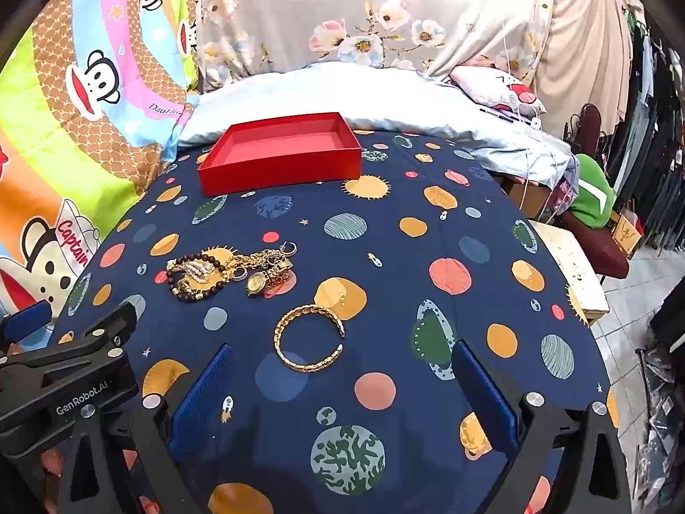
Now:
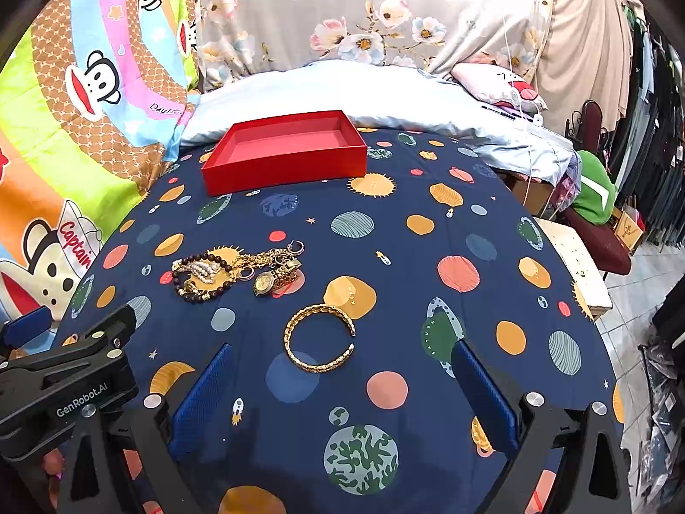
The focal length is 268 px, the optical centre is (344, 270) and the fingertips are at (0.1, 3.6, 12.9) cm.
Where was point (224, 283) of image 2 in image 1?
[217, 283]
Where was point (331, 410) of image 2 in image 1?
[318, 410]
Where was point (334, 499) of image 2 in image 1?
[321, 498]
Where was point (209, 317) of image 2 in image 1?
[202, 316]
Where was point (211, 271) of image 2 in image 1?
[204, 271]
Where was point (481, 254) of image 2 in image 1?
[474, 257]
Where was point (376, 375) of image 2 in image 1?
[364, 376]
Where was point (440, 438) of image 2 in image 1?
[429, 439]
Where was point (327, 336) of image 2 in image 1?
[316, 337]
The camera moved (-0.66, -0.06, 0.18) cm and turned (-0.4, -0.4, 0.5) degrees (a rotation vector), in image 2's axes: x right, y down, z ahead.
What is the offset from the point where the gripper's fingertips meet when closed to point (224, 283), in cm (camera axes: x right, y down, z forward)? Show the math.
Match in image 1: (217, 283)
Lens distortion: small
With the camera's turn undone = (217, 283) rotated by (0.4, 0.4, -0.5) degrees = (219, 282)
Shift in x = 219 - 224 = -5 px, too small to triangulate
Estimated depth ~ 24.4 cm
Right of the camera ~ -11.8 cm
Down from the camera ~ 1.3 cm
From the fingertips = (right, down, depth) - fingertips = (-11.8, 1.3, 24.4) - (0.1, 3.6, 12.9) = (-11.9, -2.3, 11.5) cm
Would closing now pinch that exact spot? no
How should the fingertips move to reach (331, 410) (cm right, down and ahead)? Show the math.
Match in image 1: (318, 410)
Lens distortion: noticeable, but triangulation still works here
With the camera's turn undone = (318, 410) rotated by (0.4, 0.4, -0.5) degrees = (321, 408)
Shift in x = 321 - 331 = -10 px
Pixels from centre = 321 - 344 = -23 px
Depth = (focal length * move right - pixels from centre * move ahead) / shift = (268 * (-0.66) - (-23) * 0.18) / (-10) = (-176.88 - (-4.14)) / (-10) = -172.74 / (-10) = 17.3 cm
Right of the camera ~ -0.9 cm
Down from the camera ~ 10.1 cm
From the fingertips = (right, down, depth) - fingertips = (-0.9, 10.1, 17.3) - (0.1, 3.6, 12.9) = (-1.0, 6.5, 4.4) cm
Would closing now pinch that exact spot? no
